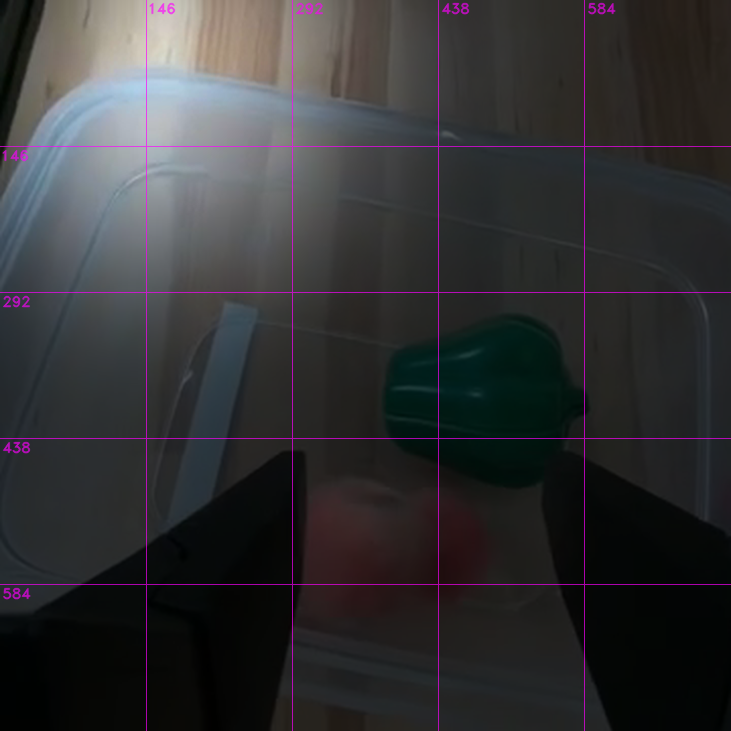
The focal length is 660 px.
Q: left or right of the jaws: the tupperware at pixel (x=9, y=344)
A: left
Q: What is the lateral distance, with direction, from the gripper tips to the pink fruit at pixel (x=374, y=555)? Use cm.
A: 1.1 left
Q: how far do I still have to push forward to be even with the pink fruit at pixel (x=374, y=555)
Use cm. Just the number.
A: 5.3
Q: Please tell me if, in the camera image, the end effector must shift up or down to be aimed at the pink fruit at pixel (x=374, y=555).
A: down
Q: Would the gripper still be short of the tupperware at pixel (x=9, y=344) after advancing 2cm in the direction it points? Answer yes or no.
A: Yes.
